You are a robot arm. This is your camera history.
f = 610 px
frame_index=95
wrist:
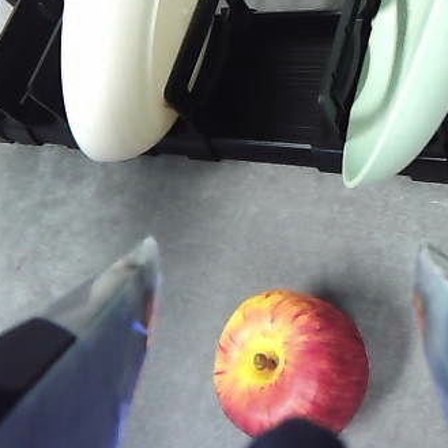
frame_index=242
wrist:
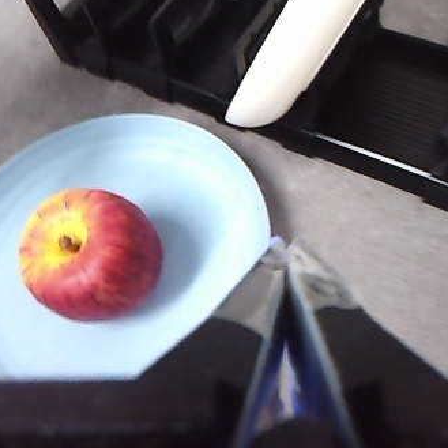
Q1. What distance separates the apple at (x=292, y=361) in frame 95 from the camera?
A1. Roughly 27.1 cm from the viewpoint.

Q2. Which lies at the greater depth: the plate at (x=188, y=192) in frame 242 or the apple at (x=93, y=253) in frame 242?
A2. The plate, it's more distant.

